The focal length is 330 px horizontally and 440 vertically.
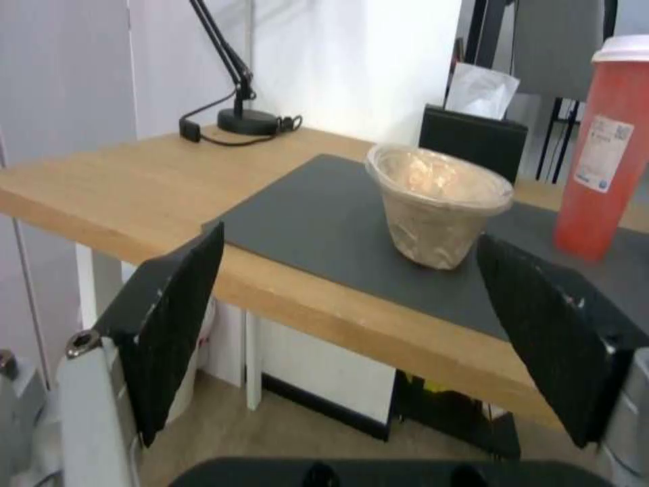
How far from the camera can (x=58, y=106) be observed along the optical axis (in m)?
0.801

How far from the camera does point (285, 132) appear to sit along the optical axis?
799mm

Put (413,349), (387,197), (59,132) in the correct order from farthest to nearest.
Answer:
(59,132) → (387,197) → (413,349)

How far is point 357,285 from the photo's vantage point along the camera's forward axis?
296 millimetres

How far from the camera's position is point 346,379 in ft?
3.706

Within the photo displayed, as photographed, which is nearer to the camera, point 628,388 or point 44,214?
point 628,388

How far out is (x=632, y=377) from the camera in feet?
0.236

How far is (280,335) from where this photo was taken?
117.4 cm

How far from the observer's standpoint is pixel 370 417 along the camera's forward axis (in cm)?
114.1

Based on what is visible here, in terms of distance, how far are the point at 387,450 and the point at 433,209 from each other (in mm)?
1017

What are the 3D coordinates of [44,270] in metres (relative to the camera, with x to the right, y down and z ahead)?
(-0.722, 0.043, 0.837)

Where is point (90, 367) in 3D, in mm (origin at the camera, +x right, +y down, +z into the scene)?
(-49, 19, 68)

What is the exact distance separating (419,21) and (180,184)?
636 mm

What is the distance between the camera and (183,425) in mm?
1082

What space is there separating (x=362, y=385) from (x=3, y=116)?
1077 mm

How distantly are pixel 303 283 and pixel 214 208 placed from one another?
0.541 feet

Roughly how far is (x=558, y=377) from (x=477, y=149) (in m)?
0.643

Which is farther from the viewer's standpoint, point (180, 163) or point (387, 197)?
point (180, 163)

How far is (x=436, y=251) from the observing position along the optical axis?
312 mm

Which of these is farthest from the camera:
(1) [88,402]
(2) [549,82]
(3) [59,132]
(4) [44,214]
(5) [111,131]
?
(2) [549,82]

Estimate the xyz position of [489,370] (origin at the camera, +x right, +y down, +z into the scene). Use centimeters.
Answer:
(11.8, 6.5, 23.2)

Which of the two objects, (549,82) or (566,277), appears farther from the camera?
(549,82)

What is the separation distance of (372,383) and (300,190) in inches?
30.34
